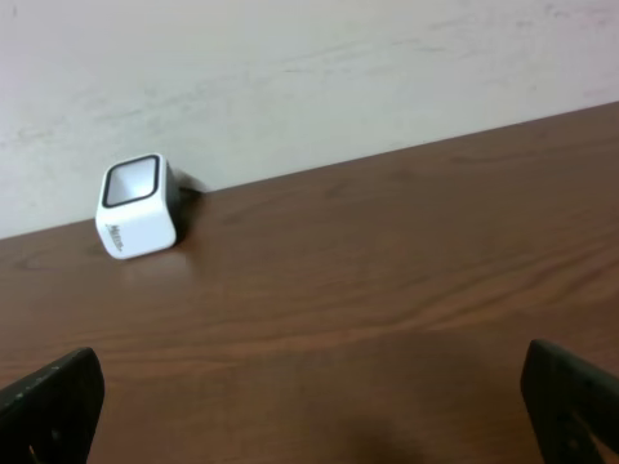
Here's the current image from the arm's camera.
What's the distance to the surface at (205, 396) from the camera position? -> 0.314 m, roughly.
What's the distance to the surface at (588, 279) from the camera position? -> 0.323 m, roughly.
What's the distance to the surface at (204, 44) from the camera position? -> 0.523 m, roughly.
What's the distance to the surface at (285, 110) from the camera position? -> 0.574 m, roughly.
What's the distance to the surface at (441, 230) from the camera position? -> 0.423 m, roughly.
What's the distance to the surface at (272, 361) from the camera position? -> 0.328 m, roughly.
